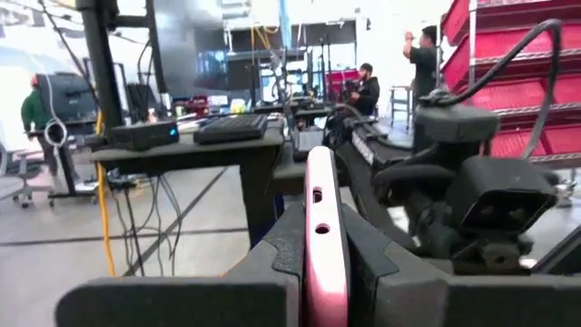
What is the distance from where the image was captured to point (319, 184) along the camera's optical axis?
10.0cm

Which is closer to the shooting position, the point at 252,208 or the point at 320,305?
the point at 320,305

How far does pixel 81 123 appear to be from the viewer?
3588mm

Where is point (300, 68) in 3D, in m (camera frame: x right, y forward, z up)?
(0.110, 4.657, 1.546)

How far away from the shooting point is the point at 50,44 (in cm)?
412.7

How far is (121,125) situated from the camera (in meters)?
0.762

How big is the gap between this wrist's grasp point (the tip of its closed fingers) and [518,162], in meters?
0.180

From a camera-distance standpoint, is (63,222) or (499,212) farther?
(63,222)

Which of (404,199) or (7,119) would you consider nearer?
(404,199)

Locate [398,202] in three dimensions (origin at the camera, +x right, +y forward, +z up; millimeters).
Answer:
(112, 312, -38)

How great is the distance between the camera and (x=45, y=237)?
2.703m

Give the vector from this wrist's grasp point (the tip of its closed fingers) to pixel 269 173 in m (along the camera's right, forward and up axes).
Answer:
(-0.067, 0.598, 0.003)

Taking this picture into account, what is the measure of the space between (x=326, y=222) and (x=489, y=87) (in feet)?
7.764

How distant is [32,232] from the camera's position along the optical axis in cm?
283.7

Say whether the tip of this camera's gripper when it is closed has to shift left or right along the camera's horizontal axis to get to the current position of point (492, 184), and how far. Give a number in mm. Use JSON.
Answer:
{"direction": "right", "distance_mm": 121}

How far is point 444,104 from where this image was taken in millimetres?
271

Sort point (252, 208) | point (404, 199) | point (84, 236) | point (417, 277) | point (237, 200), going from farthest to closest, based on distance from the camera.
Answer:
point (237, 200) → point (84, 236) → point (252, 208) → point (404, 199) → point (417, 277)

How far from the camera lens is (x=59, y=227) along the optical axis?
291.5 centimetres

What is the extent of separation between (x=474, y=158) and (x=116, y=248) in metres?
2.815

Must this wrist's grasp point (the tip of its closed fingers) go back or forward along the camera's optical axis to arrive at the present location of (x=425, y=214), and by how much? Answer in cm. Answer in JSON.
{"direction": "forward", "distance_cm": 14.3}

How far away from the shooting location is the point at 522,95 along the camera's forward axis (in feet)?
6.388

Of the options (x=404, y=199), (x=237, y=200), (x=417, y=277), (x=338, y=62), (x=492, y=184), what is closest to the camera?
(x=417, y=277)

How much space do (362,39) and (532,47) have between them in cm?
326.4

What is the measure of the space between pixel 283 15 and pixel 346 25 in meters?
1.050

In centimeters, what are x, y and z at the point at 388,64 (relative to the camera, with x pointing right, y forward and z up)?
(158.1, 487.3, 169.9)

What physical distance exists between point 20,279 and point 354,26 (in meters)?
5.110

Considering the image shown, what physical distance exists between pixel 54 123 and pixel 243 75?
2423mm
